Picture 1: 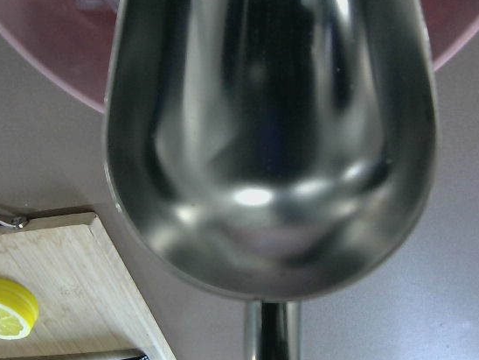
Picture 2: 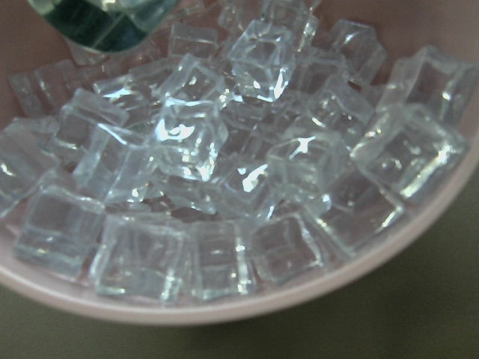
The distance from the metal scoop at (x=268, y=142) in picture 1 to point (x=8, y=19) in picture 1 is 0.11 metres.
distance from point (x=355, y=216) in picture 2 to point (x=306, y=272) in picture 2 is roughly 0.03 metres
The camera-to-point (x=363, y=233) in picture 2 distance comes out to 0.11 metres.
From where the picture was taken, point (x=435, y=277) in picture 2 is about 0.17 metres away.
